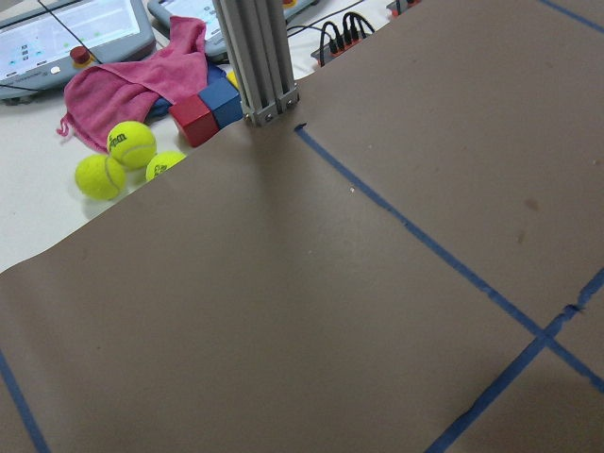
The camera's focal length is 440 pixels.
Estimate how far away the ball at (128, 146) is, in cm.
64.0
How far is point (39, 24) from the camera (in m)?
0.809
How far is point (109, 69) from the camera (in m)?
0.713
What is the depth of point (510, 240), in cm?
43.4
